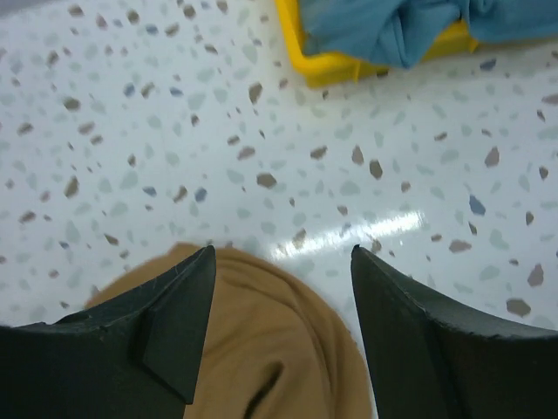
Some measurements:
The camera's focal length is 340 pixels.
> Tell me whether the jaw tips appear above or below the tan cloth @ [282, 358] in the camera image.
above
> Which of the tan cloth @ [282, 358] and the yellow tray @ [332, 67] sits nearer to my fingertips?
tan cloth
